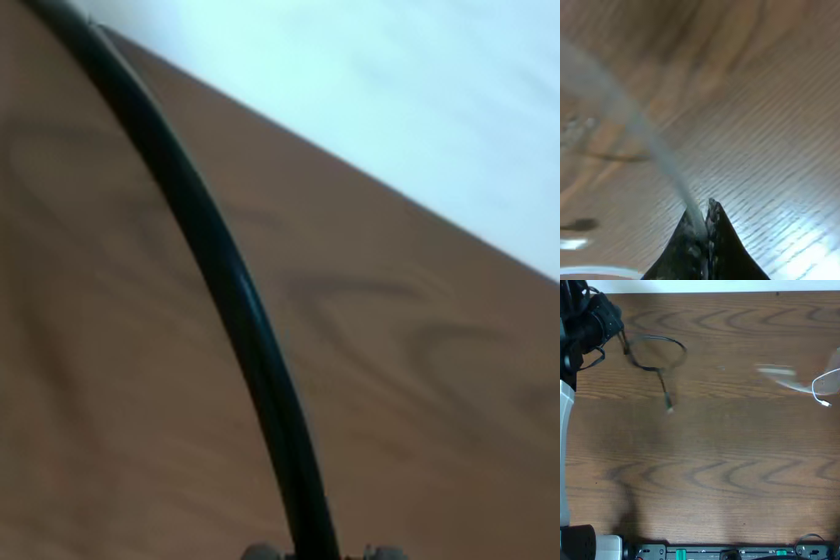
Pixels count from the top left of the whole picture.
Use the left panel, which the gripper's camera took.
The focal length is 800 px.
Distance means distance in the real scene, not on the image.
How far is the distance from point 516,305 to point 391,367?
0.134 metres

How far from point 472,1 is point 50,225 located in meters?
0.249

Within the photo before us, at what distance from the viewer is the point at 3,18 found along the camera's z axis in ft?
1.500

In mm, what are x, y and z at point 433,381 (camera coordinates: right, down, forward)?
(104, 69, 530)

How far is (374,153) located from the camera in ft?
1.740

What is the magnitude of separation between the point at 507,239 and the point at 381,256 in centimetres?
11.0

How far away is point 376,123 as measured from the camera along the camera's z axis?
0.505 metres

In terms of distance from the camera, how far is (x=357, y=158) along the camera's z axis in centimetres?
54.0

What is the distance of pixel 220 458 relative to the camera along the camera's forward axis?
0.440 meters

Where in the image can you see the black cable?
[204, 236]

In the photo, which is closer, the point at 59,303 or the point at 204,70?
the point at 59,303

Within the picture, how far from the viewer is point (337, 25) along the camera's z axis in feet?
1.445

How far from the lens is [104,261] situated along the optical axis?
1.451 feet

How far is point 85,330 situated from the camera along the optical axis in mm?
425

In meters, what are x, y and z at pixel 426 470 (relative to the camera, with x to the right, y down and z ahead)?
(0.094, 0.122, 0.504)

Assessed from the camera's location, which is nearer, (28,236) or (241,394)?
(28,236)

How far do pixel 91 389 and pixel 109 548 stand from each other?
8.1 cm

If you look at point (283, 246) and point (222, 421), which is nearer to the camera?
point (222, 421)
